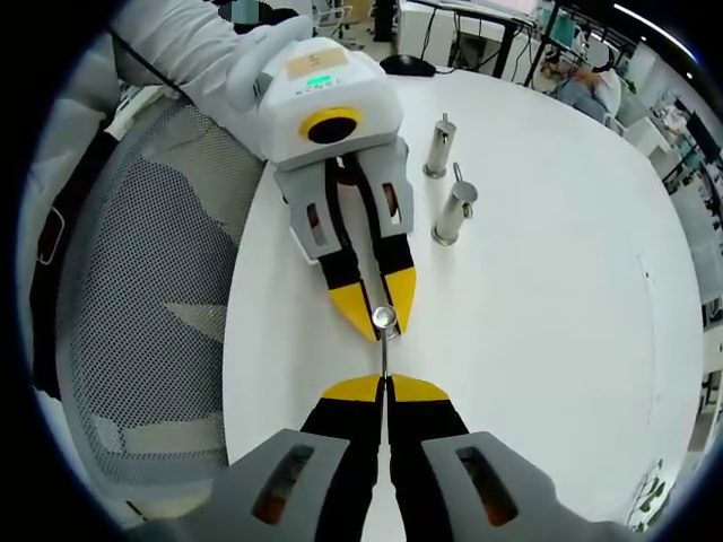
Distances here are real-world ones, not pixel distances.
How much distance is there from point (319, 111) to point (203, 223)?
209 millimetres

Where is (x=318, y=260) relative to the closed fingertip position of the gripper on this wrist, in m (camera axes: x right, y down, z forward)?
(-0.041, -0.069, 0.022)

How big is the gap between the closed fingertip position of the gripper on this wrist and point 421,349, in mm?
61

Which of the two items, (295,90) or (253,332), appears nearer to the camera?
(295,90)

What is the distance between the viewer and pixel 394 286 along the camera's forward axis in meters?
0.15

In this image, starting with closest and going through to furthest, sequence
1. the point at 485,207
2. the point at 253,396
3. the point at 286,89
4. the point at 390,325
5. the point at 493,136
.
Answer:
the point at 286,89, the point at 390,325, the point at 253,396, the point at 485,207, the point at 493,136

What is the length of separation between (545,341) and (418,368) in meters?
0.12

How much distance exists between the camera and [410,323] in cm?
18.5

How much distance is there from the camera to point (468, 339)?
0.18 metres

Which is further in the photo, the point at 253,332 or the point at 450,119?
the point at 450,119

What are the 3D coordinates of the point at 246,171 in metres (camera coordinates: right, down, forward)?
(-0.163, -0.126, 0.248)

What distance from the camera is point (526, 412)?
153 mm

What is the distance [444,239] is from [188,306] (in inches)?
10.23

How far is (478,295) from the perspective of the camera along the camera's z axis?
0.19m

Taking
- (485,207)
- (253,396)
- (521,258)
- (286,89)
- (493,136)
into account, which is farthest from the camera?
(493,136)

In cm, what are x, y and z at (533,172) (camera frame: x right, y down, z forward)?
(21.0, -13.3, 24.8)

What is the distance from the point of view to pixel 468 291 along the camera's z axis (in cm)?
19.4

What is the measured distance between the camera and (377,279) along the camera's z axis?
0.650ft

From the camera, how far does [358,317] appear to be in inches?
6.03

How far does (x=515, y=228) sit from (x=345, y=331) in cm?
19.6

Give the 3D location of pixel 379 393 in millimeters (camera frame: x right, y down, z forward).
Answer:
(1, 50, 89)

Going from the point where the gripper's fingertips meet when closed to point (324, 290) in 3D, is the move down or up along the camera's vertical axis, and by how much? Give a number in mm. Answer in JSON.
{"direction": "up", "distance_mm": 46}

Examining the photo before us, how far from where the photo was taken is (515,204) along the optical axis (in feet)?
0.74

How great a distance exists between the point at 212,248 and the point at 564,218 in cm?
41.5

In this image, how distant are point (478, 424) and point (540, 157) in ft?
1.15

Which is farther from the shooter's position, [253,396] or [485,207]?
[485,207]

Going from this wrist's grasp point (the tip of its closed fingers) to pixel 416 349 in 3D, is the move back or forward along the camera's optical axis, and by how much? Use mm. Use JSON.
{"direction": "forward", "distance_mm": 52}
